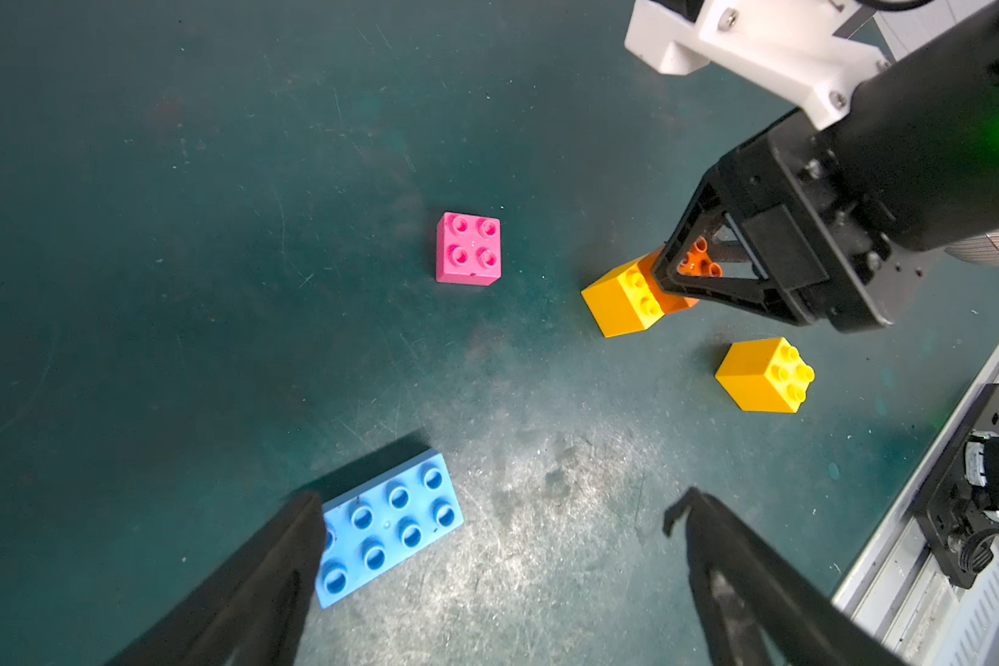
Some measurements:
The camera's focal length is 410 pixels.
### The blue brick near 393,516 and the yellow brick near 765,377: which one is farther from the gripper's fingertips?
the yellow brick

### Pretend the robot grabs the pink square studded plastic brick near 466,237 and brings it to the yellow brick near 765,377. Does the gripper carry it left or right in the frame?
right

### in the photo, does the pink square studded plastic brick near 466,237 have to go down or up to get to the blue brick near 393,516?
down

